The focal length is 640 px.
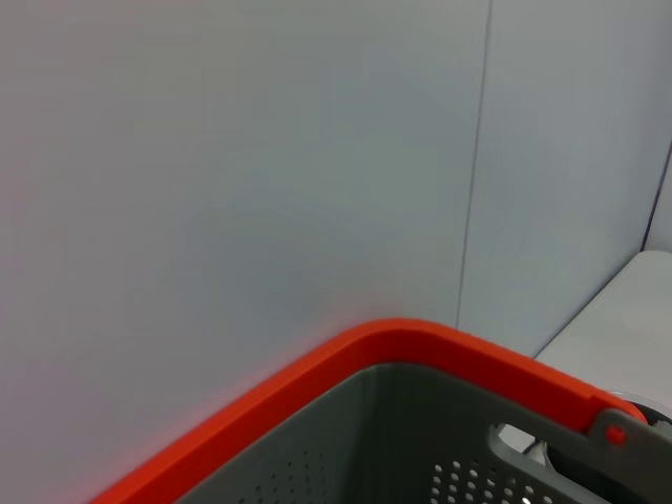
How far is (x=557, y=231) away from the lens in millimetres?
501

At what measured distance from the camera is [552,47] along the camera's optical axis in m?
0.383

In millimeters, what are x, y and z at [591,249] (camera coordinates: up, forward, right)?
(6, 581, 236)

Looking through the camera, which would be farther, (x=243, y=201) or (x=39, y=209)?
(x=243, y=201)

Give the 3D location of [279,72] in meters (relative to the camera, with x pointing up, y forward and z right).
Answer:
(0.067, 0.234, -0.018)

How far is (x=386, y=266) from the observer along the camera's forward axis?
0.338 metres

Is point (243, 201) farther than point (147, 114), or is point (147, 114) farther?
point (243, 201)

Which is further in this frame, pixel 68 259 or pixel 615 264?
pixel 615 264

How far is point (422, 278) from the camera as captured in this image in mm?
372

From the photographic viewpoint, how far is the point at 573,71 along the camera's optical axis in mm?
417

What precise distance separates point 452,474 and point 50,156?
0.274 metres

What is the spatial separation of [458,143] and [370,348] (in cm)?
12.0

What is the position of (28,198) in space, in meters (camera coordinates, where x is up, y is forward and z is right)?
(0.016, 0.185, -0.086)

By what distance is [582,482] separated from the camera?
1.078 ft

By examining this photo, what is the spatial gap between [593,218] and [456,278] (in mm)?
215

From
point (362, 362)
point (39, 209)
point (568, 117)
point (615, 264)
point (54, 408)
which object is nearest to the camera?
point (39, 209)

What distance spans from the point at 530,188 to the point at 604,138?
0.111 m

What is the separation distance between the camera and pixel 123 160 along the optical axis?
0.661 ft

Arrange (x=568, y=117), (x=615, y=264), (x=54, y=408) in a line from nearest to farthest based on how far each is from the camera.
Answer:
(x=54, y=408) < (x=568, y=117) < (x=615, y=264)

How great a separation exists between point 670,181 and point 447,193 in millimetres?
420

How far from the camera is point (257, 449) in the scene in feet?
0.976

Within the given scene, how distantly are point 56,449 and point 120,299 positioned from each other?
5.9 centimetres

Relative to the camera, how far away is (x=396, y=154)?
1.006ft
